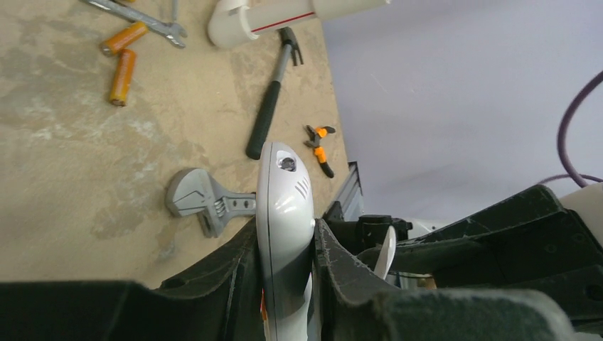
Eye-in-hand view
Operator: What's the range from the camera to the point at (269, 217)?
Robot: 9.8 cm
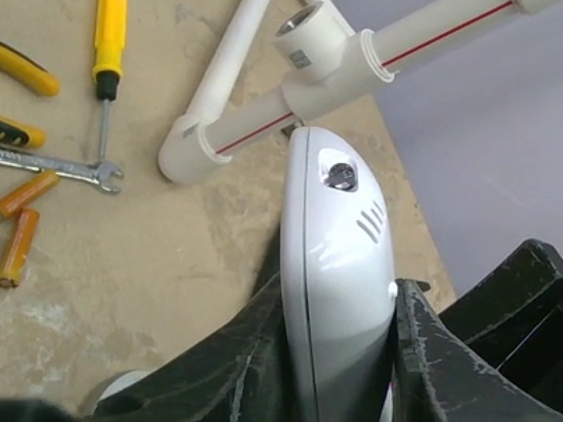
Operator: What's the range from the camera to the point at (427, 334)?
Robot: 10.2 cm
